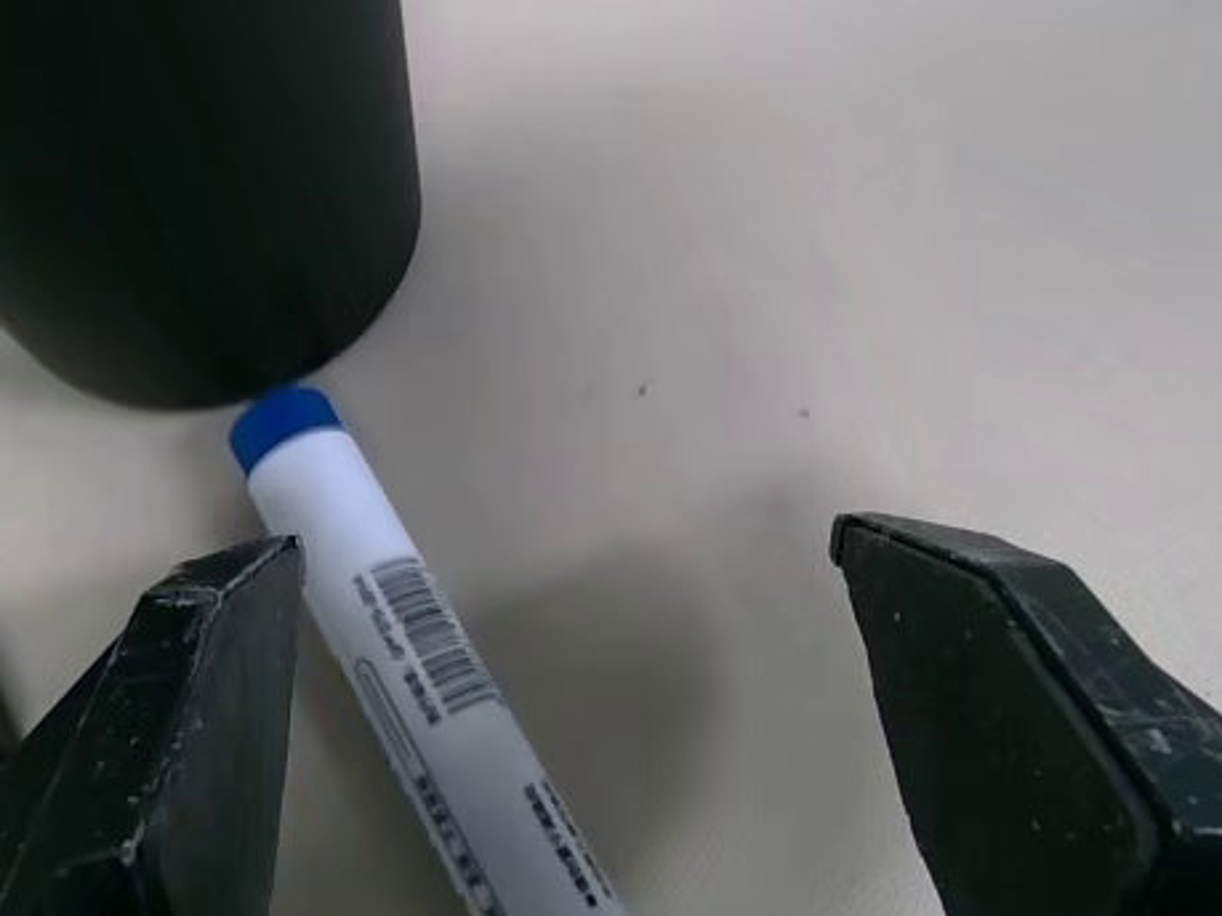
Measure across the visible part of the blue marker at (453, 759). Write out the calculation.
Actual size ≈ 1.3 cm
Endpoints: (403, 789), (518, 722)
Size in the image = √((518 - 403)² + (789 - 722)²) = 133 px
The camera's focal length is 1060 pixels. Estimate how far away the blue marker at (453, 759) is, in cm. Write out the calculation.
Distance from the camera = focal length × actual size / size in the image = 1060 × 1.3 / 133 = 10.4 cm
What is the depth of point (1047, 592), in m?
0.076
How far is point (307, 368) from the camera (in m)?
0.137
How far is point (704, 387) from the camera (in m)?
0.131
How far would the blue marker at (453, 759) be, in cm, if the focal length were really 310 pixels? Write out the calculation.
Distance from the camera = focal length × actual size / size in the image = 310 × 1.3 / 133 = 3.0 cm
